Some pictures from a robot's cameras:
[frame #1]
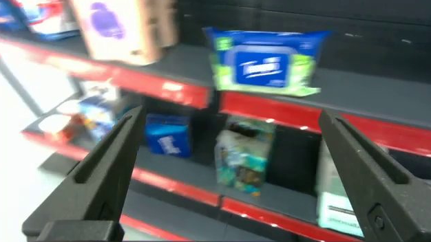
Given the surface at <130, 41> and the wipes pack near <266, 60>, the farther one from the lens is the surface at <130, 41>.
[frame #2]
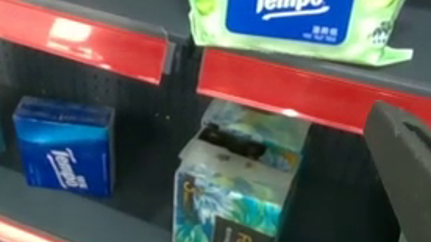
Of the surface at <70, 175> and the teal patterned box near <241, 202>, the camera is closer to the teal patterned box near <241, 202>.
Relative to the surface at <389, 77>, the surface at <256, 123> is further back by 246 mm.
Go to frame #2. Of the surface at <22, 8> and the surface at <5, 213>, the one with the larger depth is the surface at <5, 213>.
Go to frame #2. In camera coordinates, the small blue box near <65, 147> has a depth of 734 mm.
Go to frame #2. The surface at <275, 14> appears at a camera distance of 424 mm.
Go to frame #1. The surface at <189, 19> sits 671 mm from the camera.
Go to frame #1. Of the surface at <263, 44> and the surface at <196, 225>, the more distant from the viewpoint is the surface at <196, 225>.
